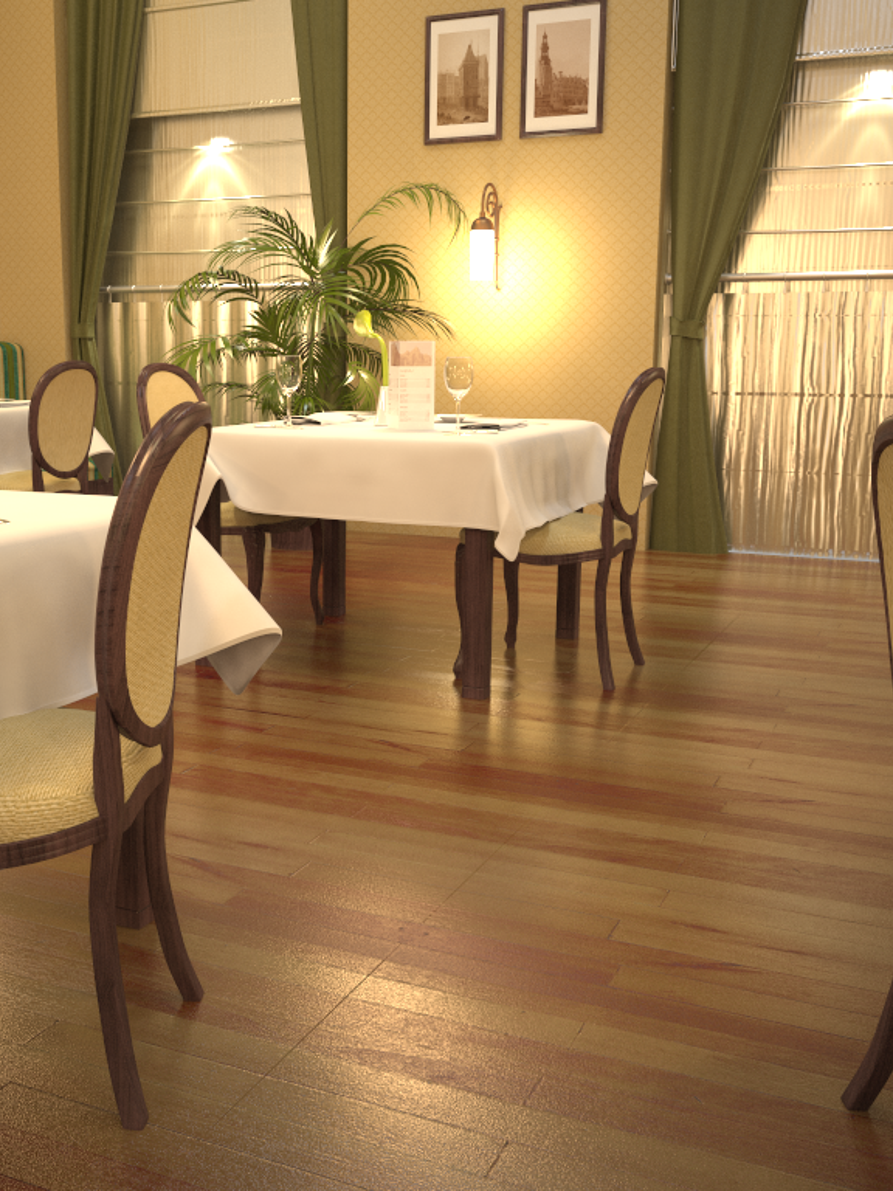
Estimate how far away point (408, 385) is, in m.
4.279
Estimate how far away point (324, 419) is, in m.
4.636
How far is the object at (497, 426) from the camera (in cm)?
440.6
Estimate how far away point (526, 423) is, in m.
4.582
